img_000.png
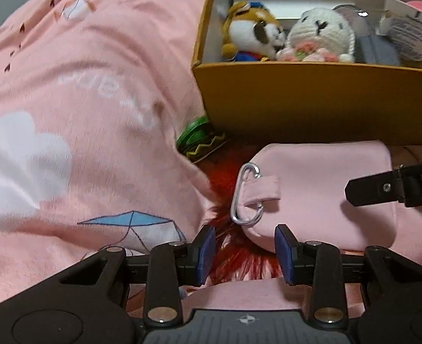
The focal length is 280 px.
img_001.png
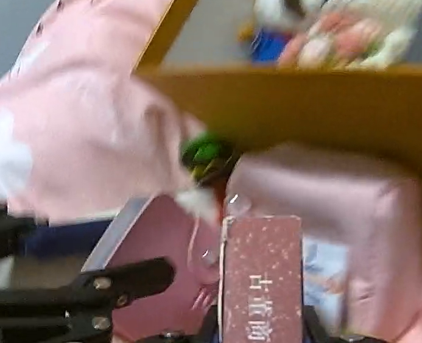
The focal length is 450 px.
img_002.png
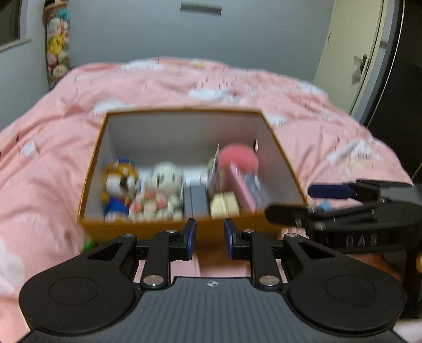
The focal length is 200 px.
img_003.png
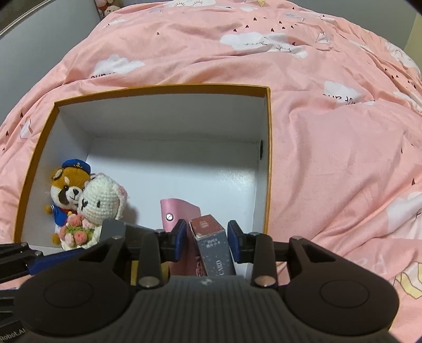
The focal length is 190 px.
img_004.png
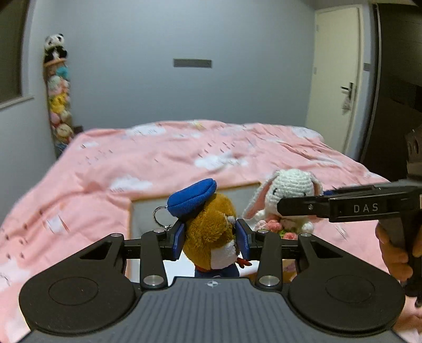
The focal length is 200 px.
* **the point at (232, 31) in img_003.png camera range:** 40.7 cm
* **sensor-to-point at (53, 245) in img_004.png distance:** 31.5 cm
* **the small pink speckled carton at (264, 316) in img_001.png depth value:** 10.6 cm
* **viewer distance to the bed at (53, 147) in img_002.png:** 30.0 cm
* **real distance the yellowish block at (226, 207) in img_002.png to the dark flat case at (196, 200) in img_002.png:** 4.2 cm
